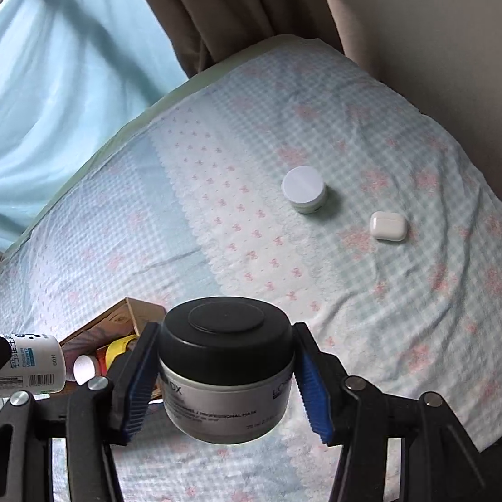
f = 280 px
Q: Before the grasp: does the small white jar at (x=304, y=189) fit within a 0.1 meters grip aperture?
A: yes
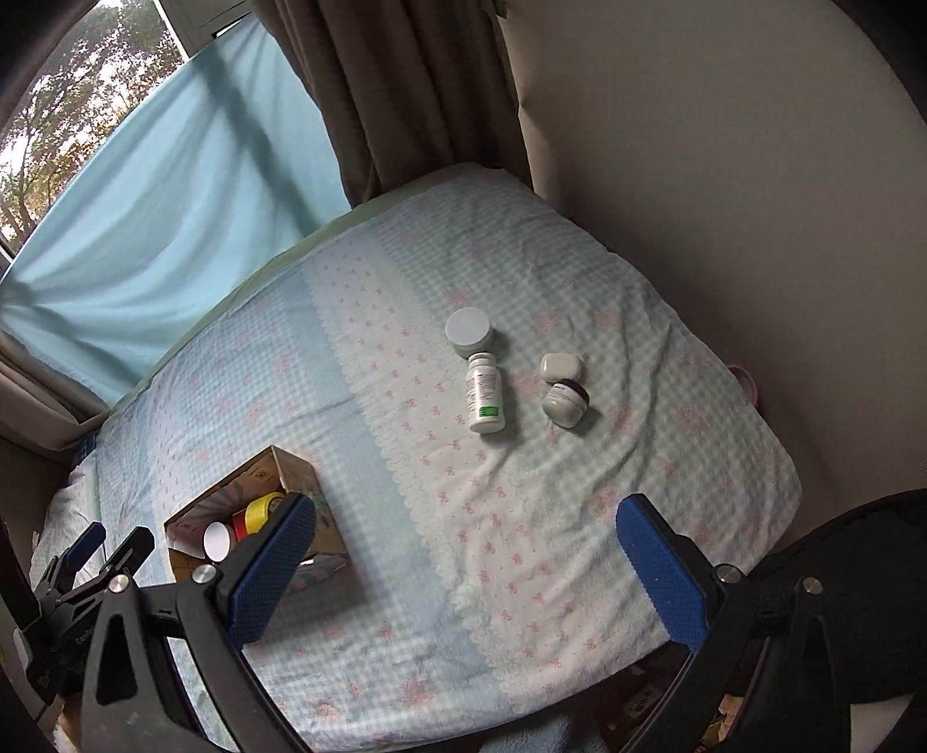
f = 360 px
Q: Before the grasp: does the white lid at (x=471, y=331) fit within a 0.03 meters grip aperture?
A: no
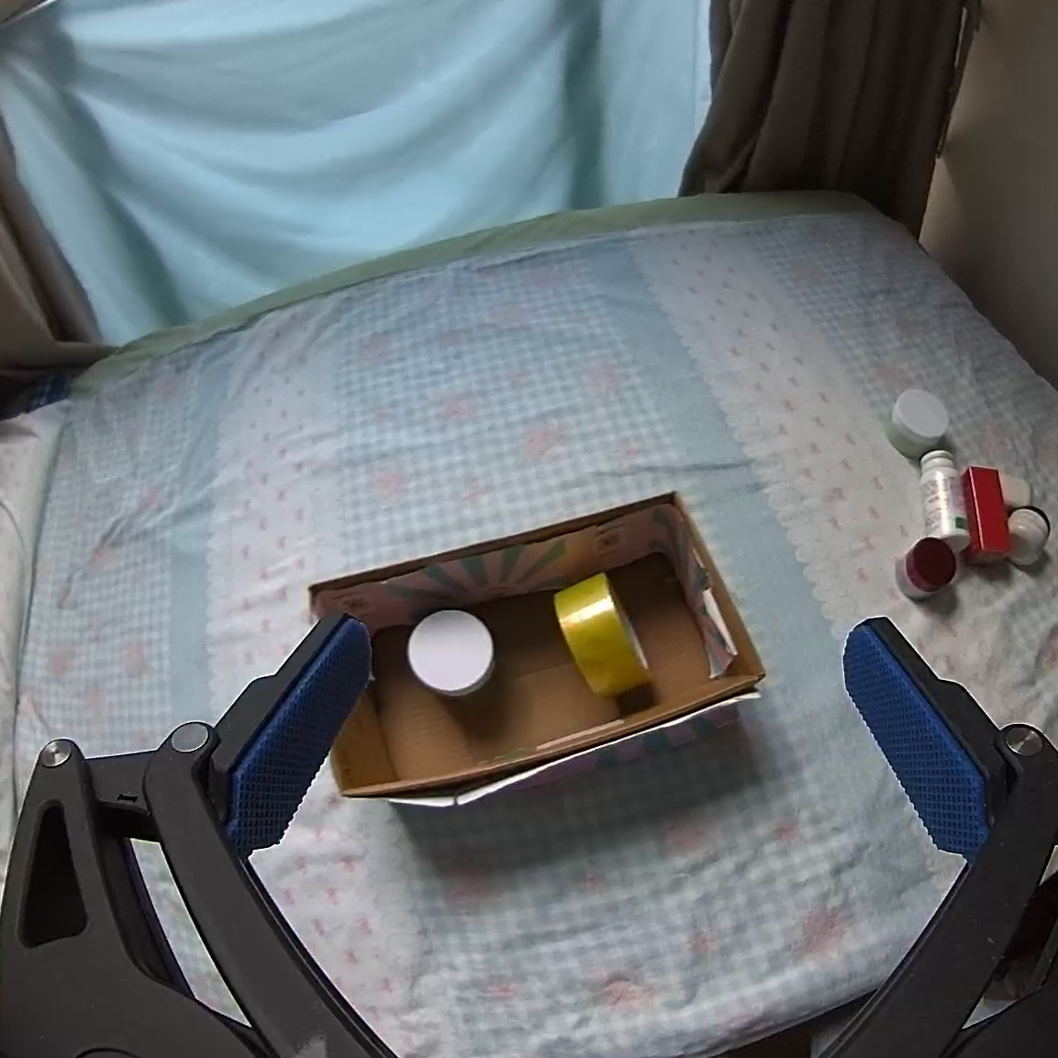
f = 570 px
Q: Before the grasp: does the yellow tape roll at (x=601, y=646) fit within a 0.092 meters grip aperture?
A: yes
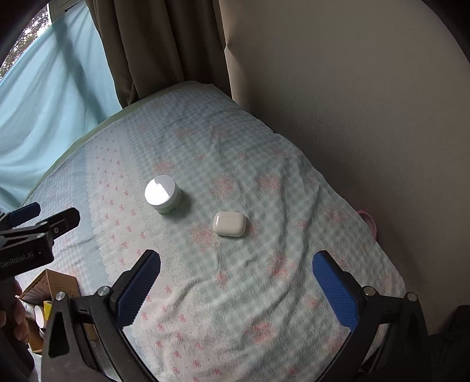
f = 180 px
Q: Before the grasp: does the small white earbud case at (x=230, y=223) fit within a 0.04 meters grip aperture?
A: no
